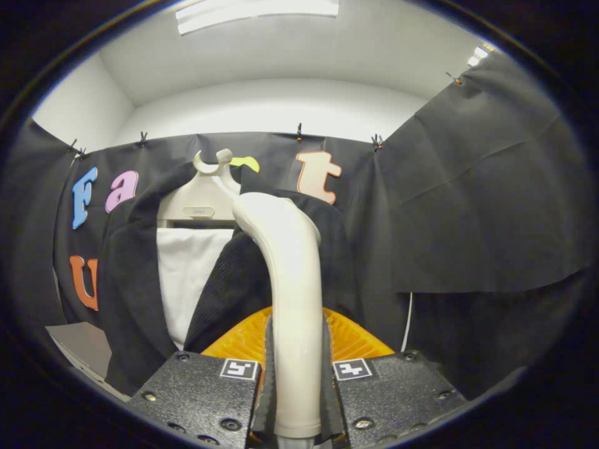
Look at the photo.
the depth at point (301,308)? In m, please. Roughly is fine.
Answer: 0.10 m.
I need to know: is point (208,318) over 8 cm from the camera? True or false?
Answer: True.
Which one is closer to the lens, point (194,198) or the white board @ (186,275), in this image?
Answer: The white board @ (186,275).
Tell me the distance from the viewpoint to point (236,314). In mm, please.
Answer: 185 mm.
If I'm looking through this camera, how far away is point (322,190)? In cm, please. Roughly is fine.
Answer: 74 cm.
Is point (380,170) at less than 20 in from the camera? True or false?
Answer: False.
